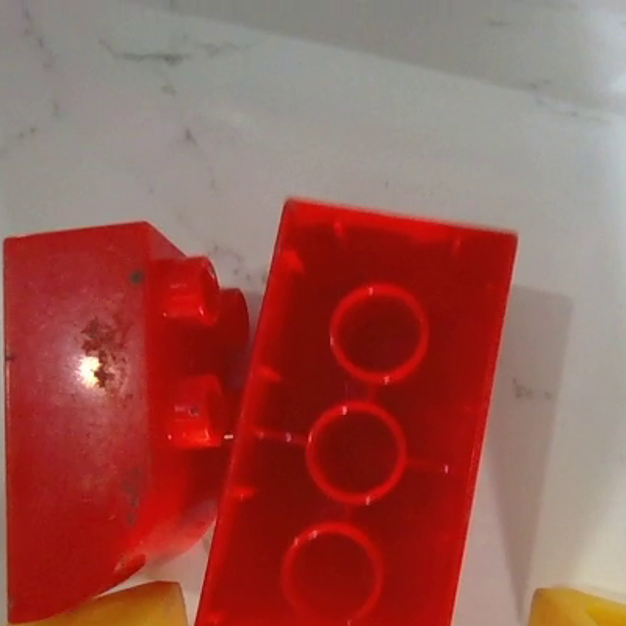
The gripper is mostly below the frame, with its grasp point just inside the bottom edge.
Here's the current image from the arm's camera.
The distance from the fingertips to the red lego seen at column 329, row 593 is two centimetres.
